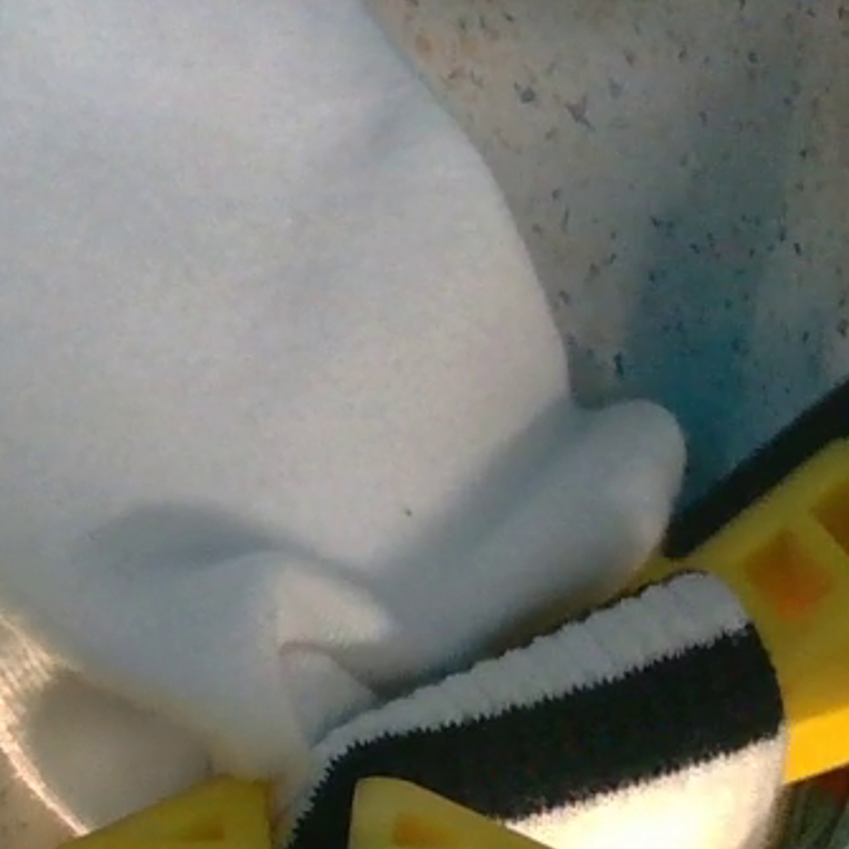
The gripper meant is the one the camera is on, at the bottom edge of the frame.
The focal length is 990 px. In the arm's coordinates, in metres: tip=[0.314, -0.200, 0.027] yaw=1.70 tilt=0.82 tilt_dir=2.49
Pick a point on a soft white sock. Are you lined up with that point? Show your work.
Soft white sock: at (117, 249)
Spot straight below the gripper: (222, 804)
Gap right in the image ≈ -0.014 m
Gap up in the image ≈ 0.057 m
Image right, in the arm's axes = (cos(yaw), sin(yaw)) = (cos(1.70), sin(1.70)) = (-0.129, 0.992)
Image up, in the arm's axes = (-sin(yaw), cos(yaw)) = (-0.992, -0.129)
Move = gap right × image right + gap up × image up = -0.014 × (-0.129, 0.992) + 0.057 × (-0.992, -0.129) = (-0.055, -0.021) m
New position = tip + move = (0.314, -0.200) + (-0.055, -0.021) = (0.259, -0.221) m
Length of the move = √((-0.055)² + (-0.021)²) = 0.059 m
Lined up (within 0.02 m)? 0.059 ≥ 0.02, so no
